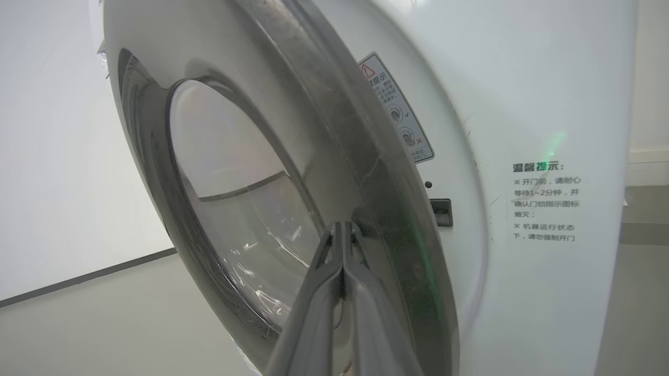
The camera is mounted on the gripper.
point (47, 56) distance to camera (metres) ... 0.92
